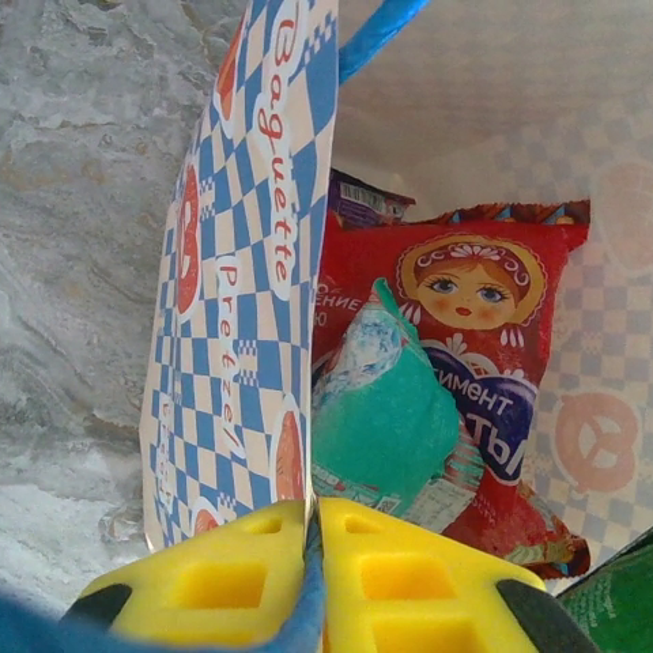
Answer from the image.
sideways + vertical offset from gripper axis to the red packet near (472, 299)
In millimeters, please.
right by 76, down by 23

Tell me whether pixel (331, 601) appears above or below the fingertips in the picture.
below

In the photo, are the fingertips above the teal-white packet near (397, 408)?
no

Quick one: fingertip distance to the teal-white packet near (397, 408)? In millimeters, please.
123

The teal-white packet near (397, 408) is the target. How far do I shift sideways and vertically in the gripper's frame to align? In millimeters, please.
right by 35, down by 48

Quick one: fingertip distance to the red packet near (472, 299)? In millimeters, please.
178

